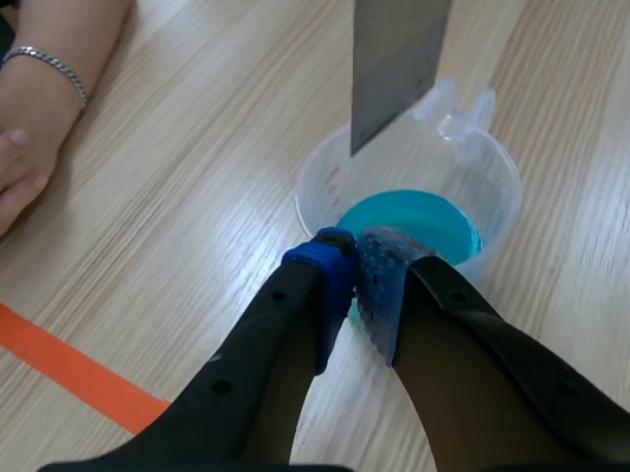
Q1. Estimate how far from the lens point (120, 432) is. (in cm) Leave out the unit.
A1. 24.3

Q2. Guess how far point (521, 437) is from the lens. (in cm) Leave out the unit.
A2. 6.7

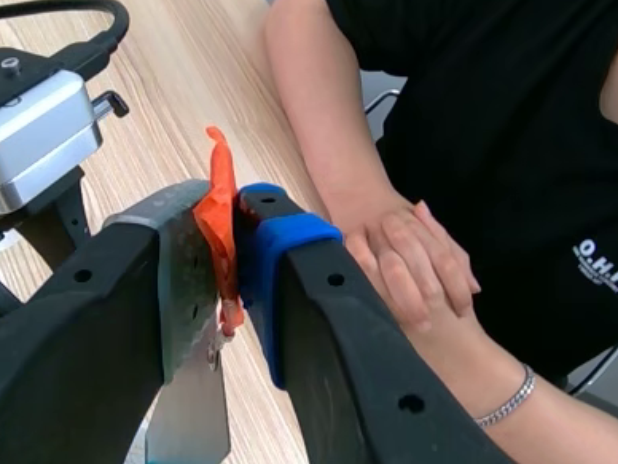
Q3. Estimate how far from the lens point (66, 168) is. (in cm) Leave out the unit.
A3. 19.0

Q4. Guess how far point (301, 196) is from the lens. (in cm) Leave out the unit.
A4. 57.5

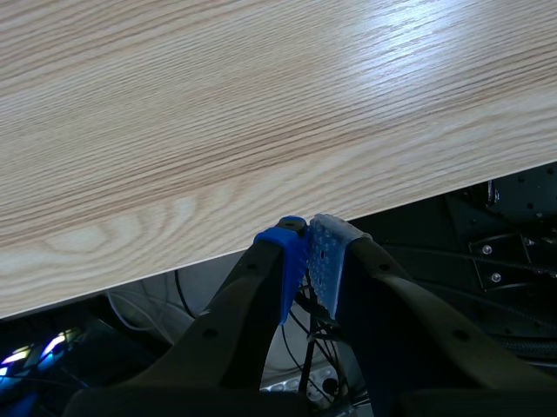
Q5. Estimate how far from the lens point (242, 242) is. (in cm) Leave out the unit.
A5. 16.9

Q6. Guess how far point (412, 29) is from the lens. (in cm) Leave out the unit.
A6. 16.4

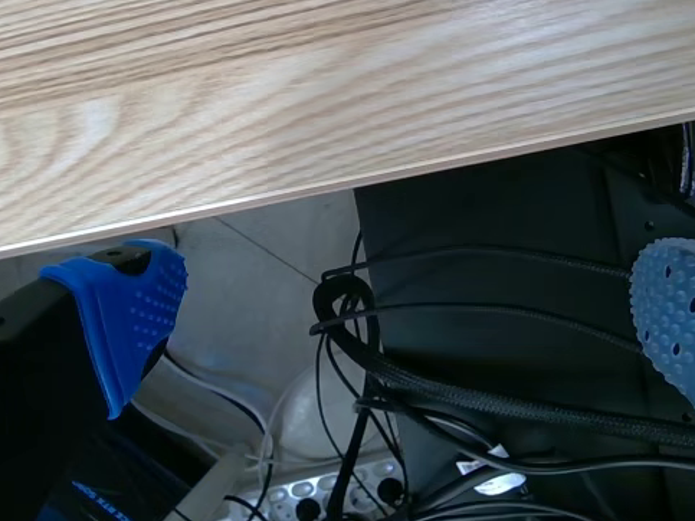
Q7. Estimate how far from the lens point (17, 107) is. (in cm) Leave out the unit.
A7. 15.0

Q8. Guess how far point (206, 38) is from the lens. (in cm) Leave out the unit.
A8. 14.4

